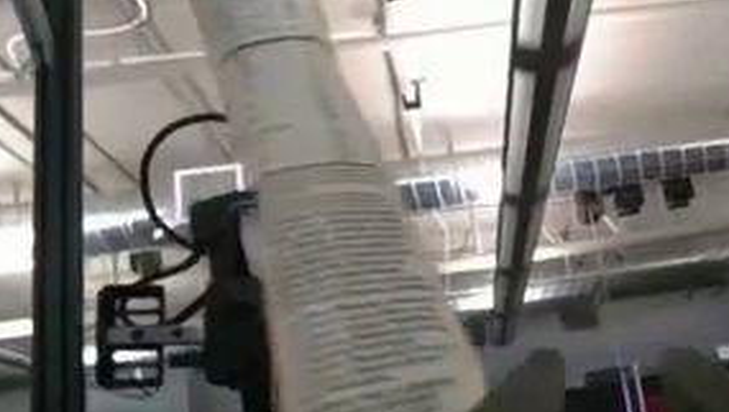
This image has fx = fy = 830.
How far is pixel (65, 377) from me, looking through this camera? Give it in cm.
approx. 80.0 cm
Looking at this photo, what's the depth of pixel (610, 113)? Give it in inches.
approx. 164.2 in
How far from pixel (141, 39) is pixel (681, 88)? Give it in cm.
approx. 250.2 cm
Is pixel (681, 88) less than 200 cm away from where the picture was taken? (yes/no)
no
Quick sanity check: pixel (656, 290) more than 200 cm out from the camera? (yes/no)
yes
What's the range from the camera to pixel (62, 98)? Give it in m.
approx. 0.895 m
